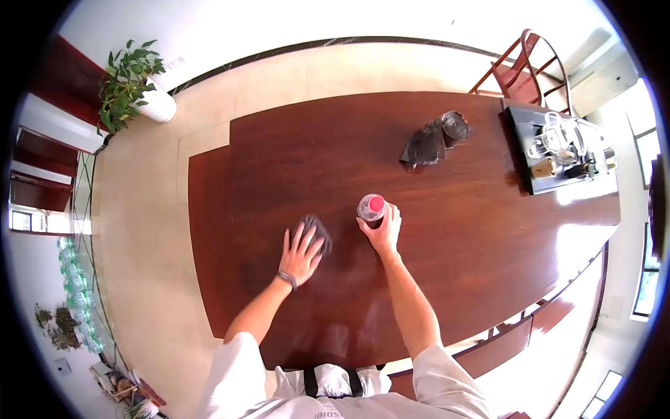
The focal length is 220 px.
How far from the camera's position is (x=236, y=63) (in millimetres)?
1446

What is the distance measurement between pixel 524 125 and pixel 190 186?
5.001ft

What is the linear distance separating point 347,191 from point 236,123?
17.44 inches

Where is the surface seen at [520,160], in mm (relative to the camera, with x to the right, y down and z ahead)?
(720, -186, 599)

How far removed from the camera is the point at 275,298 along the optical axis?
46.5 centimetres

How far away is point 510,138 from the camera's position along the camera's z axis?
0.61m

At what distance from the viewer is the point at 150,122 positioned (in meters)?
1.42

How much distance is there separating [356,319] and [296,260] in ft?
1.33

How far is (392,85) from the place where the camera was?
142.1cm

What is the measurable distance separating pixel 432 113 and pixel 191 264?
2051mm

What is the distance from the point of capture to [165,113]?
1.36 meters

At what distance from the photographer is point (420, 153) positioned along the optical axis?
21.56 inches

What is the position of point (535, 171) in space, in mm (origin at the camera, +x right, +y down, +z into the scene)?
(748, -138, 542)

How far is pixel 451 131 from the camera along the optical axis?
1.493ft

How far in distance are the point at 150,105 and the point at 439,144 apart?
217.2cm

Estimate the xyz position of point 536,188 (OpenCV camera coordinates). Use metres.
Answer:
(0.747, -0.075, 0.542)

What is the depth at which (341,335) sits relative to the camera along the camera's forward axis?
2.272ft
